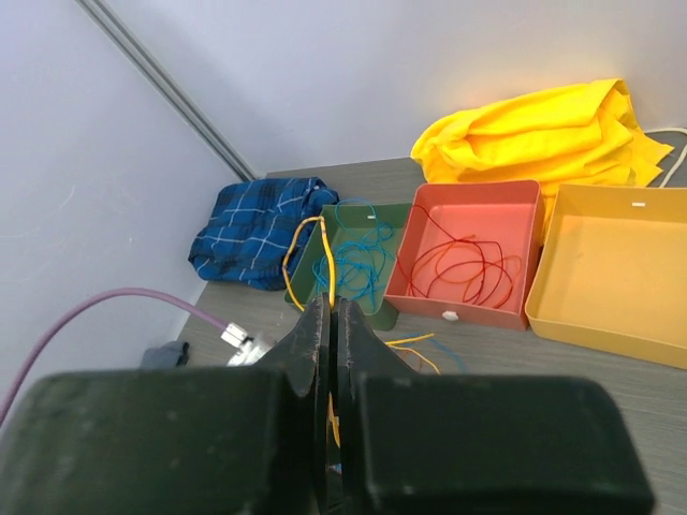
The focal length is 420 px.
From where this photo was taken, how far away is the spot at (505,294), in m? The distance from the camera to the spot at (505,294) is 0.570 meters.
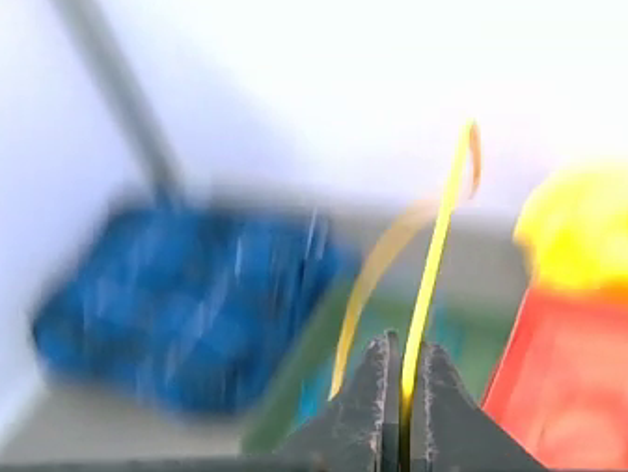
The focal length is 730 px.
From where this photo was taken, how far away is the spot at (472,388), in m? The distance from the camera to the spot at (472,388) is 0.646 meters.
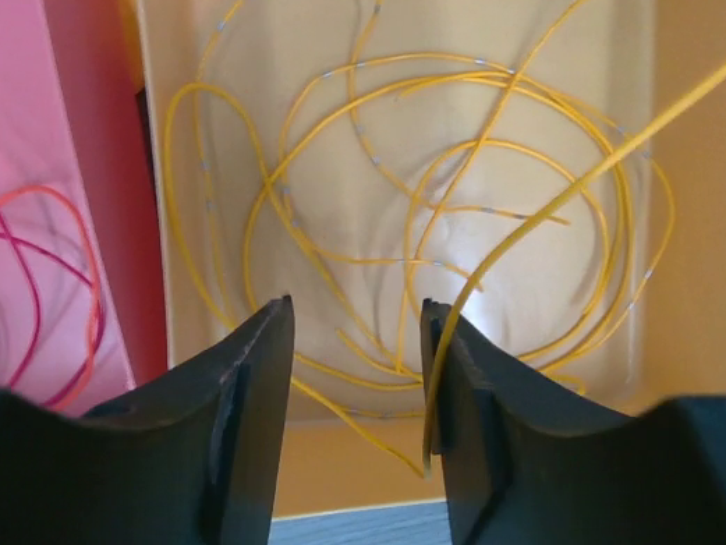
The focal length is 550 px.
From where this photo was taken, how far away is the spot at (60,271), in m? The distance from the camera to the spot at (60,271) is 0.198 meters.
